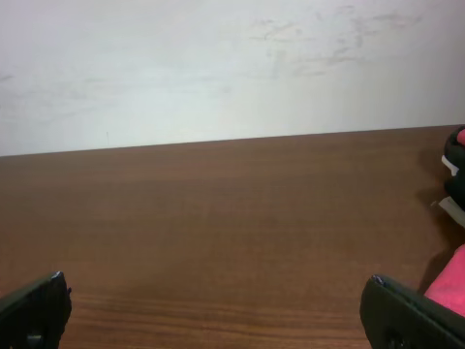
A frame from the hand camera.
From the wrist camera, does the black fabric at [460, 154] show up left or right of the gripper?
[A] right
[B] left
[A]
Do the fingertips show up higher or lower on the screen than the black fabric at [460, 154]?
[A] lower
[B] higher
[A]
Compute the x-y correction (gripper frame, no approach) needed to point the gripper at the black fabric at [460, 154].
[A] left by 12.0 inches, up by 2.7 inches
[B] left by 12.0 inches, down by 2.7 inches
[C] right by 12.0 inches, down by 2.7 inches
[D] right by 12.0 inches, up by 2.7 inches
[C]
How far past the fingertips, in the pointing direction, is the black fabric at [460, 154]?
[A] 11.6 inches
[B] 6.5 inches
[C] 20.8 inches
[A]
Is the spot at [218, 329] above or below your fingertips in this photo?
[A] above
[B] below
[B]
